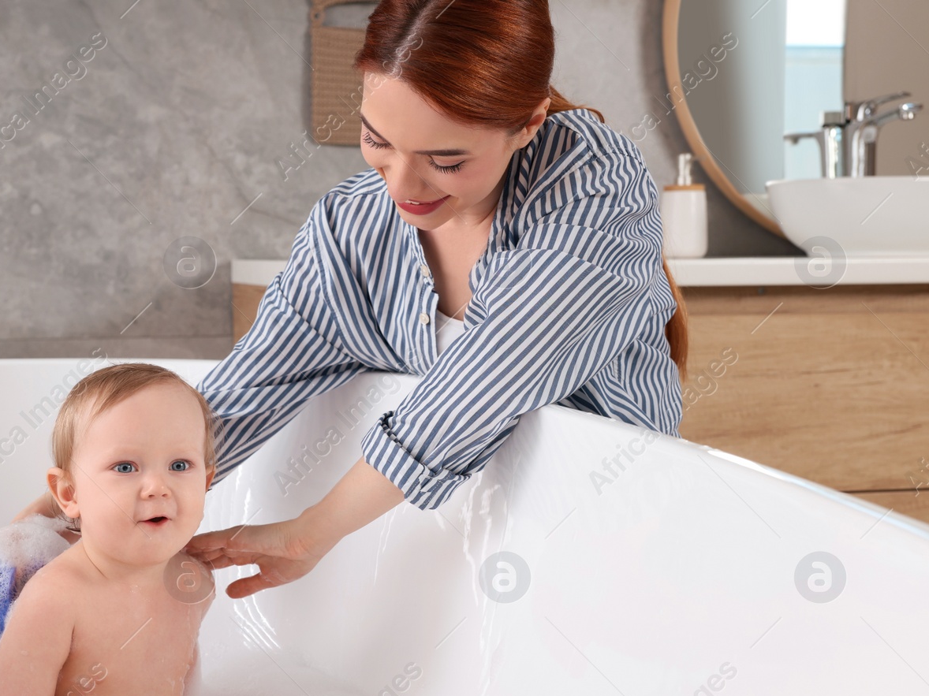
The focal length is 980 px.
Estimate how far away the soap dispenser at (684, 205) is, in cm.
184.2
